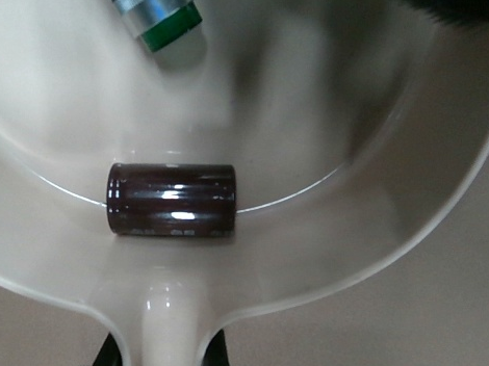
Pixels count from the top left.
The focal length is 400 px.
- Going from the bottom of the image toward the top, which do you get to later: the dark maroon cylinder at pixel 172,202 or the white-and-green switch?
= the white-and-green switch
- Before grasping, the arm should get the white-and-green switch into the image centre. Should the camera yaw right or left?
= left
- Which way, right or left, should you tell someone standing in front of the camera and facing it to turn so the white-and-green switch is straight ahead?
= right
